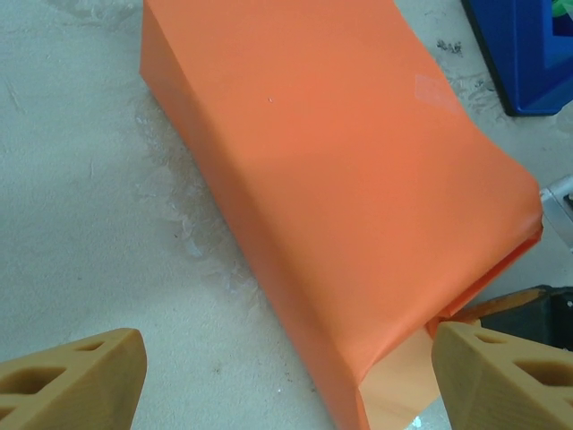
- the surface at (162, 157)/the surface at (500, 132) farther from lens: surface at (500, 132)
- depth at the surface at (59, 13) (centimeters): 23.7
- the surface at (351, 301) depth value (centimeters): 16.1
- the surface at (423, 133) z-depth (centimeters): 20.0
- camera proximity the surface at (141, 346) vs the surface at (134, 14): surface at (141, 346)
